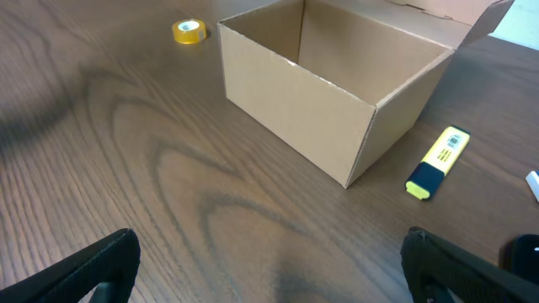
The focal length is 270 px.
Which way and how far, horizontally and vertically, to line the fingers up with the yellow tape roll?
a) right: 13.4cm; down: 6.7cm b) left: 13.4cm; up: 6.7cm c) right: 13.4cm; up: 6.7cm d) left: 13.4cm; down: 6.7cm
b) left: 13.4cm; up: 6.7cm
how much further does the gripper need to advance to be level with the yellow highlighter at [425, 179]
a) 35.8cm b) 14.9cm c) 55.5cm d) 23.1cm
b) 14.9cm
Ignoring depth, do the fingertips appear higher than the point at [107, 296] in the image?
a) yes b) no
a) yes
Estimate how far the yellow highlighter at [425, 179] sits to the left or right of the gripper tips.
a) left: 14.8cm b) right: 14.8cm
b) right: 14.8cm
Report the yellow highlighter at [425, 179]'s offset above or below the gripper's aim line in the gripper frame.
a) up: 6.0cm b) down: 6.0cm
b) down: 6.0cm
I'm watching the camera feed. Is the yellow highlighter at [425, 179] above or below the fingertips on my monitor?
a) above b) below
a) above
